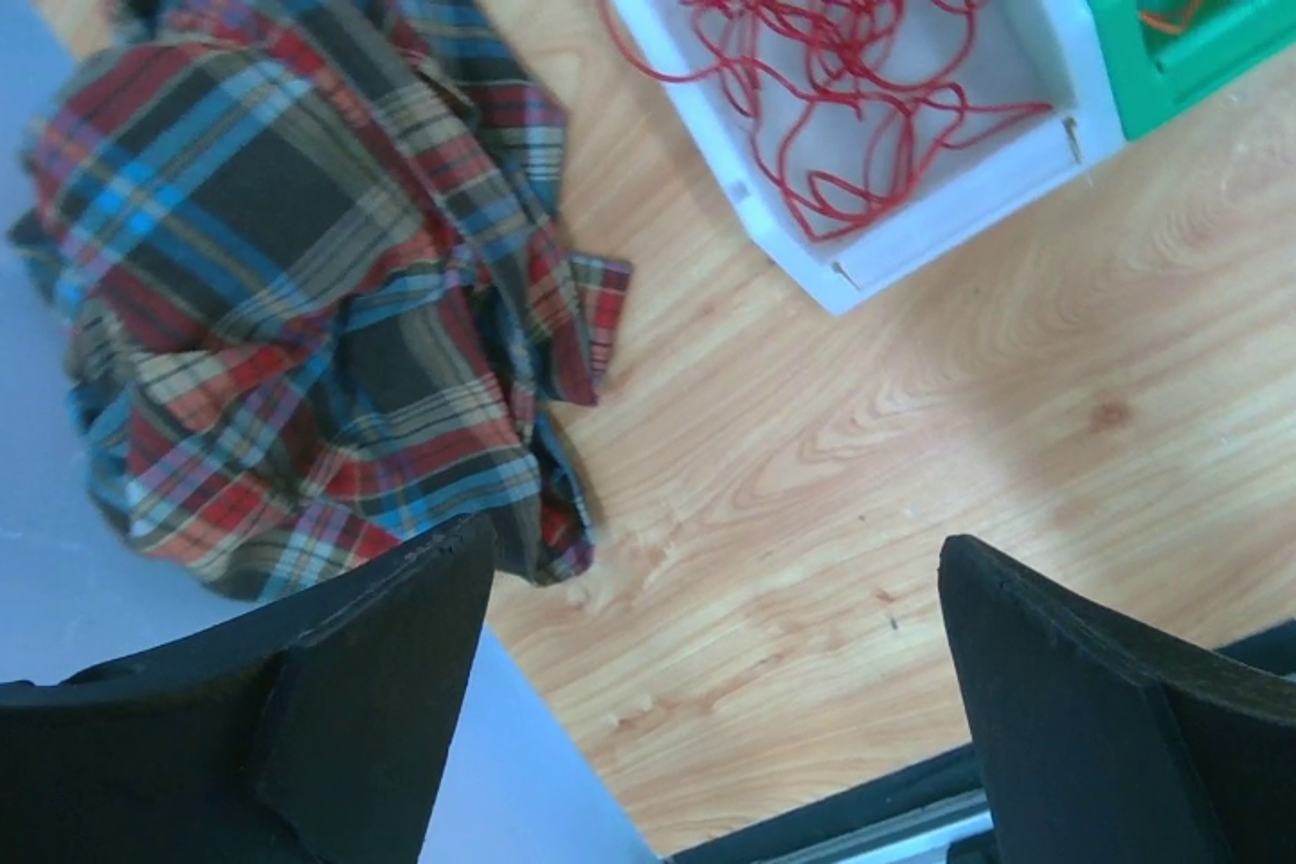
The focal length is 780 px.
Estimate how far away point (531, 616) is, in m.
0.448
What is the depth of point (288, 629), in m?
0.088
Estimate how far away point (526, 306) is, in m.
0.350
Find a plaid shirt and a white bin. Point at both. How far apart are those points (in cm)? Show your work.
Plaid shirt: at (335, 306), depth ≈ 33.4 cm
White bin: at (965, 206), depth ≈ 28.5 cm
Difference across the image ≈ 25.8 cm
Depth difference = 33.4 − 28.5 = 4.9 cm
Distance = √(difference across the image² + depth difference²) = √(25.8² + 4.9²) = 26.3 cm
